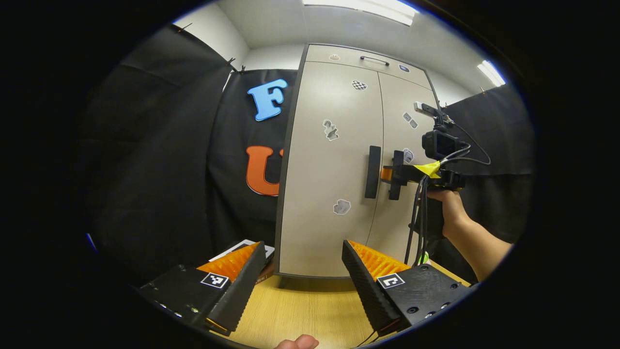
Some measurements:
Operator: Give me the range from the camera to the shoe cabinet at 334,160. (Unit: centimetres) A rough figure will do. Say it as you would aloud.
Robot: Thirty-eight centimetres
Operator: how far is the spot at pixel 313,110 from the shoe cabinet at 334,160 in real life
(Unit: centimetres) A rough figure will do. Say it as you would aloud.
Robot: Sixteen centimetres
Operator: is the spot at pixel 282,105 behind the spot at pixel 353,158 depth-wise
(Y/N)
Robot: Y
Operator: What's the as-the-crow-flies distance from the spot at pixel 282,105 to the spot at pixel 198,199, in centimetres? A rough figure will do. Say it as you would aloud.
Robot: Seventy-four centimetres
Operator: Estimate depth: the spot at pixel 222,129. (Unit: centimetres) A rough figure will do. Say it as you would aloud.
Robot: Seventy-three centimetres
